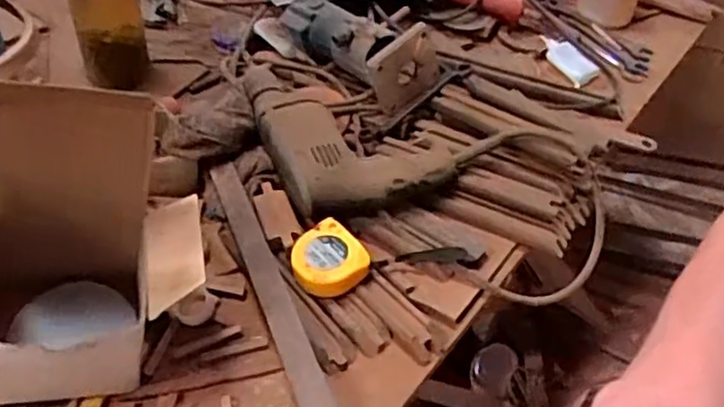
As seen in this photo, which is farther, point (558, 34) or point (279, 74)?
point (558, 34)

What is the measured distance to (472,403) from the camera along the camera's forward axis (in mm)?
1239

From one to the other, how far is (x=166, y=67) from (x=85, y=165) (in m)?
0.39

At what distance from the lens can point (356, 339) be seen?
62.4 cm

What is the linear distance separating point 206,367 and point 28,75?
51.7cm

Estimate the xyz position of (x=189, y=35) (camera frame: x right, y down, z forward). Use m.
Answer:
(-0.233, -0.231, 0.941)

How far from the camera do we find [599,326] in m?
1.48

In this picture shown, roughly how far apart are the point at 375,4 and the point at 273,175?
33.3 centimetres

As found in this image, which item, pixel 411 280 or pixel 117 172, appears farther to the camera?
pixel 411 280

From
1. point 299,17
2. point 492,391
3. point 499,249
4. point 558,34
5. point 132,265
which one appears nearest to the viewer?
point 132,265

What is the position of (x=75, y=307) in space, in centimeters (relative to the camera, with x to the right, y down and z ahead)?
(-23.8, 8.7, 60.2)

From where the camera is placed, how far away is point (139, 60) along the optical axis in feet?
2.78

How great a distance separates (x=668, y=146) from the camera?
1681 millimetres

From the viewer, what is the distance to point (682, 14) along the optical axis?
108.2 cm

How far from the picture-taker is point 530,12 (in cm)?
103.2

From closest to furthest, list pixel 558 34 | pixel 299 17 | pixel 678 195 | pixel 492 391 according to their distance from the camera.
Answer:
pixel 299 17 < pixel 558 34 < pixel 492 391 < pixel 678 195

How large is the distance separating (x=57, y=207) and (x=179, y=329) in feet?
0.50

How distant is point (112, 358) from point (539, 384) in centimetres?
98.0

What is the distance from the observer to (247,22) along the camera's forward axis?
3.109ft

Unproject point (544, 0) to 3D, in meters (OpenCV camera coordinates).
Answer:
(0.302, -0.334, 1.070)

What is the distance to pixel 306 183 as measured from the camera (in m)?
0.67

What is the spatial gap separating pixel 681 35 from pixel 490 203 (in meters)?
0.56

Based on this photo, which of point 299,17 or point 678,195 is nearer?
point 299,17
